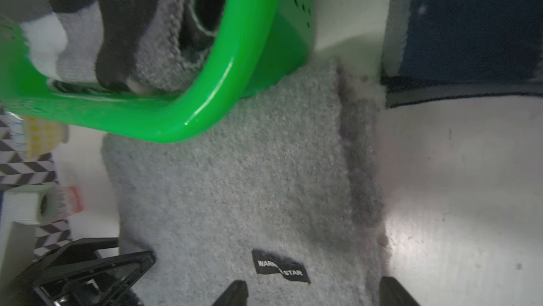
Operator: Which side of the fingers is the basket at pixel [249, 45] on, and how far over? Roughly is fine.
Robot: Left by 2 centimeters
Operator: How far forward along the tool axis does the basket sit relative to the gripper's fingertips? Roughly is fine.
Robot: 1 centimeter
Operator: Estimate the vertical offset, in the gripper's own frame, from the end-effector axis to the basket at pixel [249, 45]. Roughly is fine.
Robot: Up by 9 centimeters
